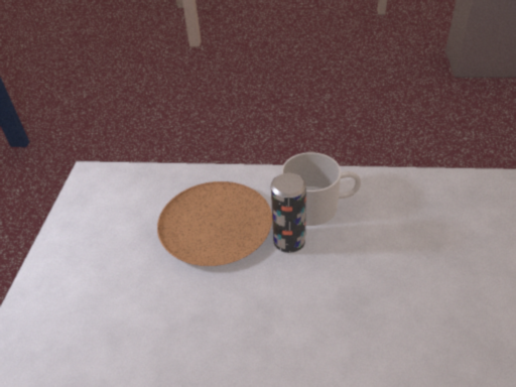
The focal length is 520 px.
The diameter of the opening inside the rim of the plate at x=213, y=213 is 192 mm.
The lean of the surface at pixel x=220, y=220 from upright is 90 degrees.
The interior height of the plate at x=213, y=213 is 15 mm.
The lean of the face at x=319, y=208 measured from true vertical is 1 degree.
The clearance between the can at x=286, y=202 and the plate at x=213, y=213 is 7 mm.
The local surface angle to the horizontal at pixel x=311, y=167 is 89 degrees.
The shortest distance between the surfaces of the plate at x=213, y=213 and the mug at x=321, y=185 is 25 mm.
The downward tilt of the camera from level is 44 degrees.
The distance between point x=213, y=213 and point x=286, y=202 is 200 mm.
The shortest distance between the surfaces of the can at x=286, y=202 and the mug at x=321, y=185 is 17 mm.
